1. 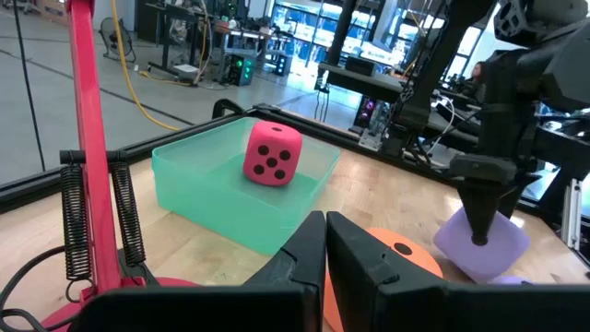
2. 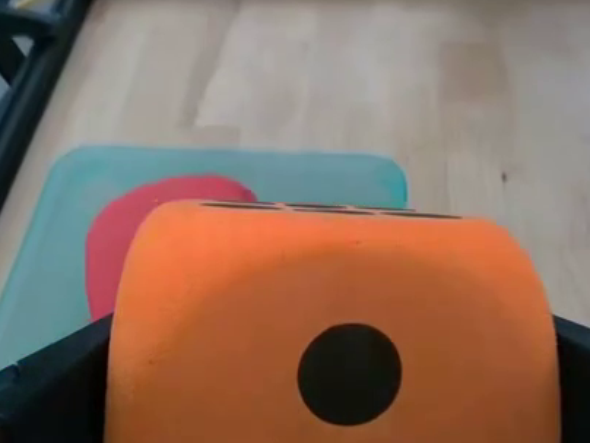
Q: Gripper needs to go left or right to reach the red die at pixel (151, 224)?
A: left
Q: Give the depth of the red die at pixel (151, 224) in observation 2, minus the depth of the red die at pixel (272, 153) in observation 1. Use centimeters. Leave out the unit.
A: -36.2
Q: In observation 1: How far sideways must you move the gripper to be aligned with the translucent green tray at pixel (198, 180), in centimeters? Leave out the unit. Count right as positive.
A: -11.7
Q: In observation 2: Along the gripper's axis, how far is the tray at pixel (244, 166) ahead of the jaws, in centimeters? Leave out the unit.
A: 21.0
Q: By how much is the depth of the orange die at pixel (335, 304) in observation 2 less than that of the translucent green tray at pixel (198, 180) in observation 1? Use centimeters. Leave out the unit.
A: 24.7
